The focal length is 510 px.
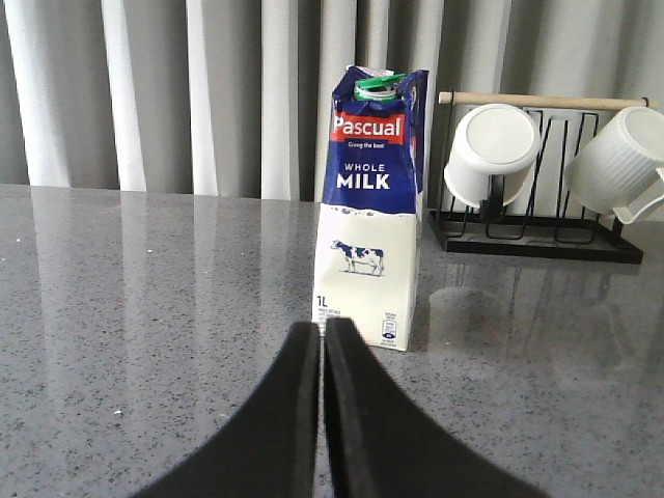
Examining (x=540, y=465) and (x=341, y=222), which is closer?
(x=540, y=465)

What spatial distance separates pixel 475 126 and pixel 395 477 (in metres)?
0.53

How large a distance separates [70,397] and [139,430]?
0.06m

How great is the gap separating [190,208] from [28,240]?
0.21 metres

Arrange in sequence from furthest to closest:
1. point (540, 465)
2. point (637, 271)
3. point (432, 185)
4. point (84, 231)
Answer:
1. point (432, 185)
2. point (84, 231)
3. point (637, 271)
4. point (540, 465)

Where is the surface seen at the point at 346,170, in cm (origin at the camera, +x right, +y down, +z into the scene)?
(0.9, -3.8, 34.6)

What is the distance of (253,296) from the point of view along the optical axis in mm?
463

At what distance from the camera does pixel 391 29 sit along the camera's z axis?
732mm

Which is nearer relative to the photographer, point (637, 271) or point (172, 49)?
point (637, 271)

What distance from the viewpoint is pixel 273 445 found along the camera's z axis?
2.69 inches

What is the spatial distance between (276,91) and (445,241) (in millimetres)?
342

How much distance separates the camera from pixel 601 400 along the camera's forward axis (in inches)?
13.33

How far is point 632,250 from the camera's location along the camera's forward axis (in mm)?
612

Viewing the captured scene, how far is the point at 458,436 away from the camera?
29.8 cm

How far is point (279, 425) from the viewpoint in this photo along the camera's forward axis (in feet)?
0.24

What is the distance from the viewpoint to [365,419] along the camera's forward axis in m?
0.07

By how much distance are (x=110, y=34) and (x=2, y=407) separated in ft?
1.96

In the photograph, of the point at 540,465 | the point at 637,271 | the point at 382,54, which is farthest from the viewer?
the point at 382,54

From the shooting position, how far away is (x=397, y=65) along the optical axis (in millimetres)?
757

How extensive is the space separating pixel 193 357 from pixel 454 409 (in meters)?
0.18

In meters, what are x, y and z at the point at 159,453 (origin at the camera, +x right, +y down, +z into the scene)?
(-0.093, 0.122, 0.275)

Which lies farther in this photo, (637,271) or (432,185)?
(432,185)

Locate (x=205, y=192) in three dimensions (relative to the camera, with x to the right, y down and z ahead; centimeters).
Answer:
(-19.9, -5.3, 80.2)
